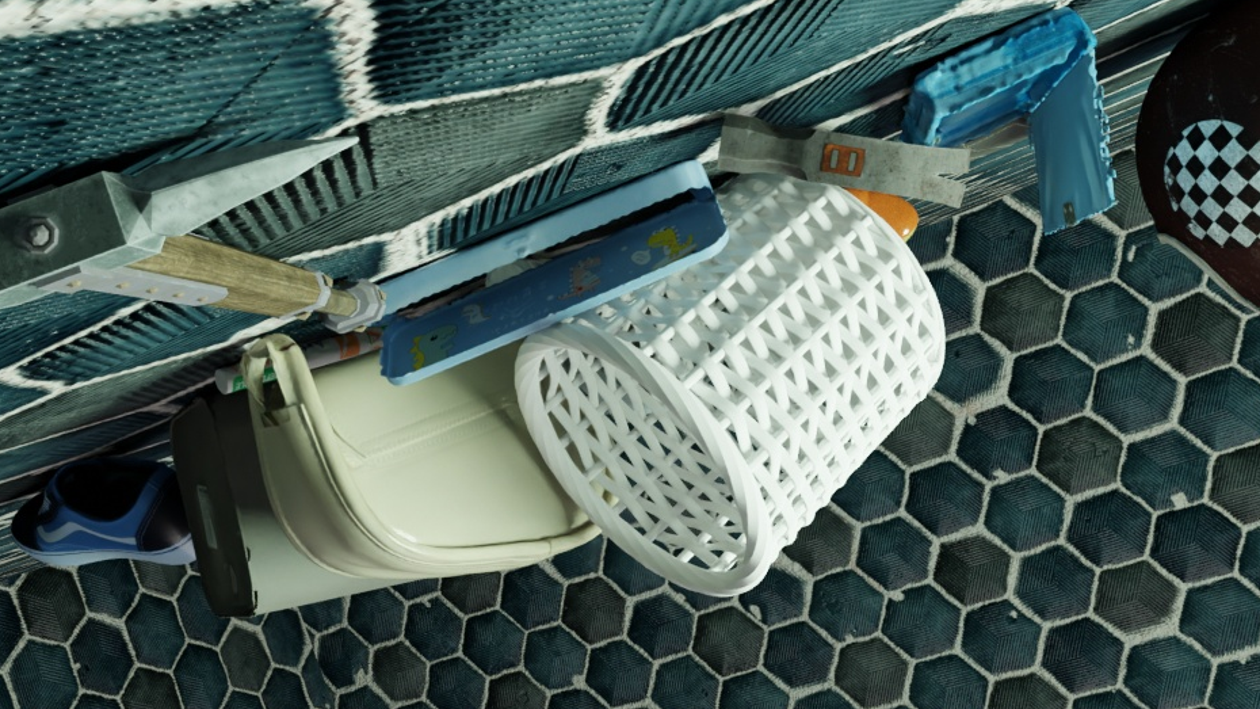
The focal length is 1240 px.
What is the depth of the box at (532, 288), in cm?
68.5
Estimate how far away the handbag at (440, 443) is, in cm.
78.2
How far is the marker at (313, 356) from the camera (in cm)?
79.9
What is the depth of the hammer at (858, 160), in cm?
68.9
